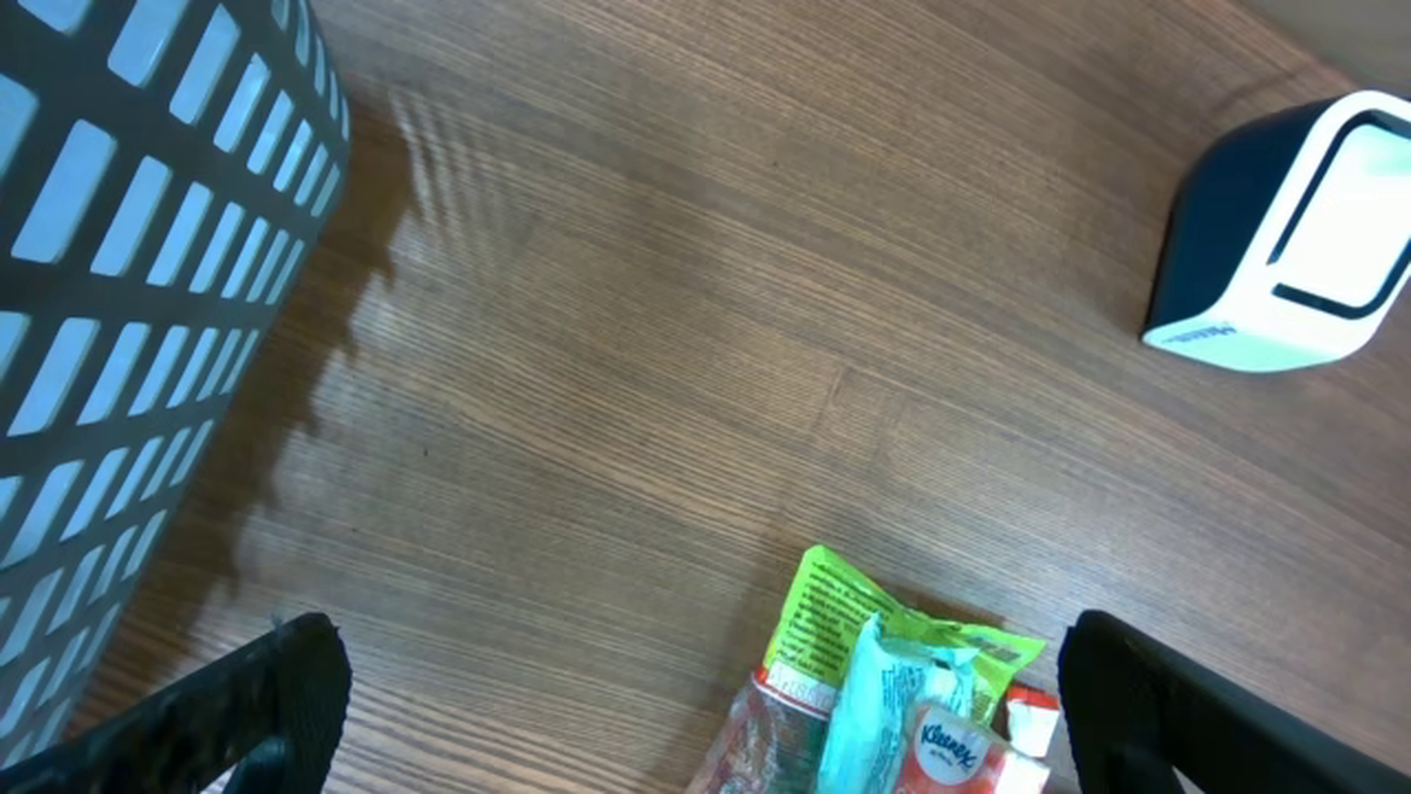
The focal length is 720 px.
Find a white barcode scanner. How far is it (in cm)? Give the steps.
Location: (1286, 256)
Endpoints: (1259, 371), (1323, 103)
Size in the image = √((1323 − 1259)² + (371 − 103)²) = 276 px
Real size ≈ 13.3 cm
Depth = focal length × real size ÷ size in the image = 720 × 13.3 ÷ 276 = 34.7 cm
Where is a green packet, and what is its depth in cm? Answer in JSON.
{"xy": [834, 598], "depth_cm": 33.7}
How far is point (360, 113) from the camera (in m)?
0.312
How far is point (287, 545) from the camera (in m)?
0.311
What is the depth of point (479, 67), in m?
0.322
